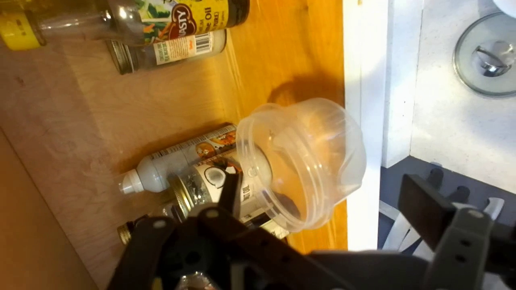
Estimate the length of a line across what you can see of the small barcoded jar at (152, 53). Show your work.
True size ≈ 14.0 cm
Opposite edges: (112, 57), (224, 47)
Size in the image = √((224 - 112)² + (57 - 47)²) = 112 px
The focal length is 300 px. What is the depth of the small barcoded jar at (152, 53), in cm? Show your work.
Depth = focal length · true size / size in the image = 300 · 14.0 / 112 = 37.5 cm
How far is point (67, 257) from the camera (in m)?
0.404
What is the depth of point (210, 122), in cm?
49.8
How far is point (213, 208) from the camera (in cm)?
11.6
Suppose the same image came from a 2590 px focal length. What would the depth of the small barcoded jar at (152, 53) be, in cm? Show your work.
Depth = focal length · true size / size in the image = 2590 · 14.0 / 112 = 323.8 cm
